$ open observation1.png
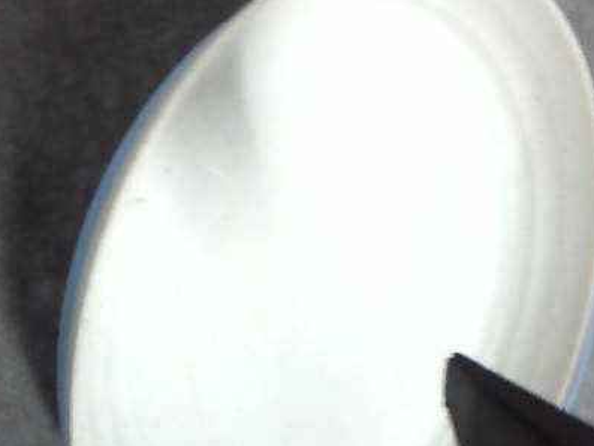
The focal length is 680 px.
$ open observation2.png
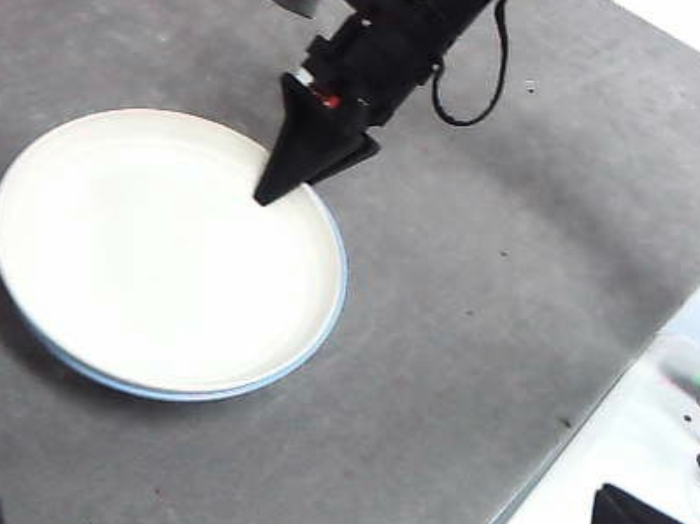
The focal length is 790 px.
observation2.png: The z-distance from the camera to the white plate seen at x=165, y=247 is 51.5cm.
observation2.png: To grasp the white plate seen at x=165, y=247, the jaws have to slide left.
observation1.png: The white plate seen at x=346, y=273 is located 9.9cm from the end effector's fingertips.
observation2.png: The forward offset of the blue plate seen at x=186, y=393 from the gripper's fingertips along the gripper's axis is 29.9cm.
